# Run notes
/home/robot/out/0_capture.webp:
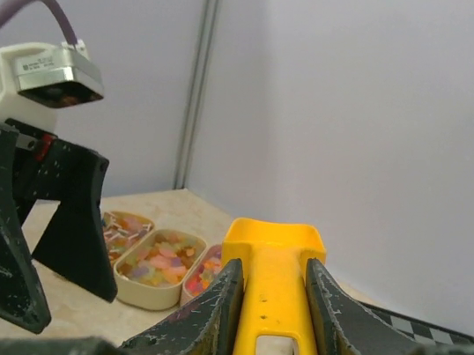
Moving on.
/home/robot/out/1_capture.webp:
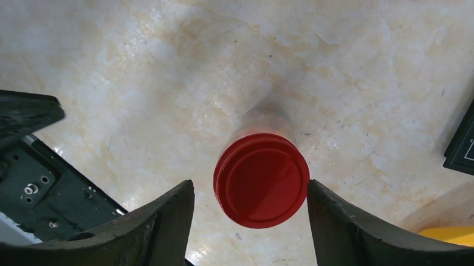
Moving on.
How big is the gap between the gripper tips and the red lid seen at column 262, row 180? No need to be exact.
2 cm.
